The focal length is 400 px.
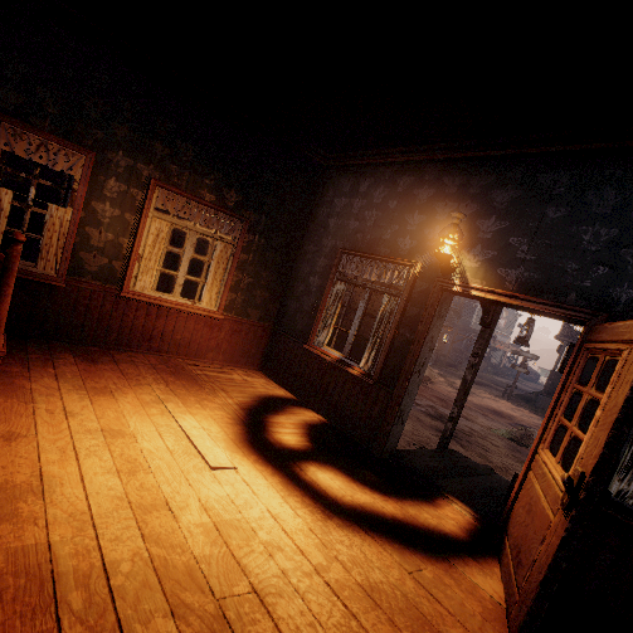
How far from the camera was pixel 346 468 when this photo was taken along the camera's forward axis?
170 inches

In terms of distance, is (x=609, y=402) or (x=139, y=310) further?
(x=139, y=310)

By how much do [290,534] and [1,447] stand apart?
2.13 m

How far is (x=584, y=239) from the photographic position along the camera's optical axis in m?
3.86

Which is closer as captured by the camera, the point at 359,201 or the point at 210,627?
the point at 210,627

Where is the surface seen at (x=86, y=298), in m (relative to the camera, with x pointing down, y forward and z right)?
(-0.23, 5.36, -3.11)

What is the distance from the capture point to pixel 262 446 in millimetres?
4163

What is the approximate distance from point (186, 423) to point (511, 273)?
3711mm

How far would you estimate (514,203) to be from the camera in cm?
446

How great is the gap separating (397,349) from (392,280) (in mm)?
931

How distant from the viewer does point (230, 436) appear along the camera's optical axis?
415cm

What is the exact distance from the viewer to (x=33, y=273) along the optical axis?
4.91 meters

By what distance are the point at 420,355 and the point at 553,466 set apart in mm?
2010

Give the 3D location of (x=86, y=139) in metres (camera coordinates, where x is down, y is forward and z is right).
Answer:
(-2.16, 5.01, -2.83)

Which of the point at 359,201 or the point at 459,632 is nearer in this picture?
the point at 459,632

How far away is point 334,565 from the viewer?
8.70ft

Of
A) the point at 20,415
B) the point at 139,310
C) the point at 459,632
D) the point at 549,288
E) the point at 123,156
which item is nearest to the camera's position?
the point at 459,632

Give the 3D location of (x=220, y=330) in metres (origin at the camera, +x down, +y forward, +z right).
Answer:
(0.25, 6.67, -1.60)

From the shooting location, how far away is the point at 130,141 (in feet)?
17.4

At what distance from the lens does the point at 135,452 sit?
3.22 meters

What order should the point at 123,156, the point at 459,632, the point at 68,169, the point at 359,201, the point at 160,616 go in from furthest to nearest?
1. the point at 359,201
2. the point at 123,156
3. the point at 68,169
4. the point at 459,632
5. the point at 160,616

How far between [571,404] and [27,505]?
4145 millimetres

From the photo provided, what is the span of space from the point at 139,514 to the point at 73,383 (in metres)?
2.24
